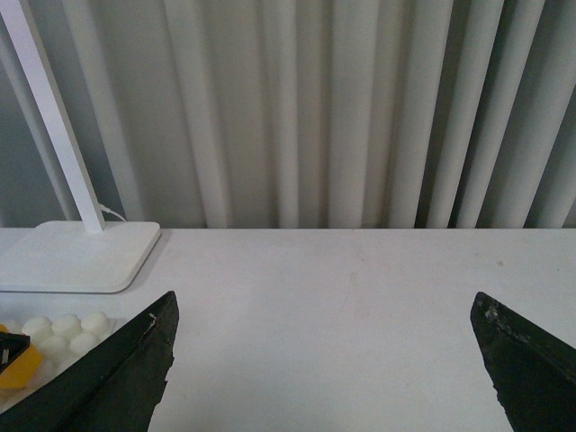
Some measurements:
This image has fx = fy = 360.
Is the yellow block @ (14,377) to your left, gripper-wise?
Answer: Yes.
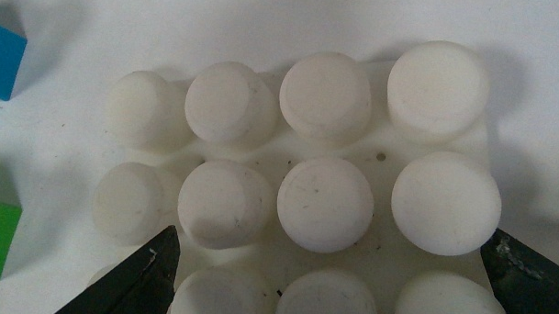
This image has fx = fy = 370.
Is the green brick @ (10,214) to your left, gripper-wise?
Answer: Yes.
